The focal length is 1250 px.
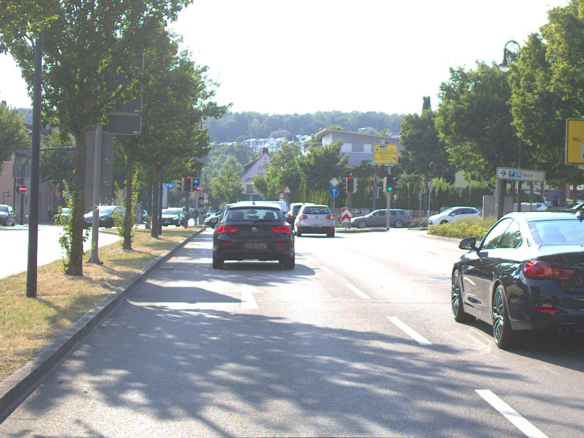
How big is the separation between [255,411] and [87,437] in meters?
1.49

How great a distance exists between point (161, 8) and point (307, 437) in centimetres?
1537

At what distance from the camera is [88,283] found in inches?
774

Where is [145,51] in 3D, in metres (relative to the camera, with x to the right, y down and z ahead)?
(-2.61, -2.97, 22.34)

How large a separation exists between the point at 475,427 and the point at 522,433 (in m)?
0.39

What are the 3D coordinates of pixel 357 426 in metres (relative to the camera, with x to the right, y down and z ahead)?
(0.44, 1.39, 8.40)

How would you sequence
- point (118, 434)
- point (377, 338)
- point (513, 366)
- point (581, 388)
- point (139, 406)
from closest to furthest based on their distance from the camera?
point (118, 434) < point (139, 406) < point (581, 388) < point (513, 366) < point (377, 338)

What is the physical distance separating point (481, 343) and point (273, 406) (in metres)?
4.66

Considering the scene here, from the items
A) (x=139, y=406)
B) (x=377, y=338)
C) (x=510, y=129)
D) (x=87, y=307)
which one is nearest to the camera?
(x=139, y=406)

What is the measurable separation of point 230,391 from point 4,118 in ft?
234

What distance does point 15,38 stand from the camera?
11930 millimetres

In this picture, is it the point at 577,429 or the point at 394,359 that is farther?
the point at 394,359

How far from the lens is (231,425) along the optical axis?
27.7ft

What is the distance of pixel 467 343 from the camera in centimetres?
1328

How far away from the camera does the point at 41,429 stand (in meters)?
8.16

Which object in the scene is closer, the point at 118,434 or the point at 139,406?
the point at 118,434

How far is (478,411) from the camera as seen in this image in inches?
353

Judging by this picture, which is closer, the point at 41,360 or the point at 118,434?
the point at 118,434

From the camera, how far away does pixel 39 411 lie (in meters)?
8.91

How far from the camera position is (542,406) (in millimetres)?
9313

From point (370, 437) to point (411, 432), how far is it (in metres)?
0.31

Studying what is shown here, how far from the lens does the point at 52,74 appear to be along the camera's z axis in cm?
1727

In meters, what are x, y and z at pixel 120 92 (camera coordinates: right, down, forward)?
(-2.91, -2.13, 21.24)
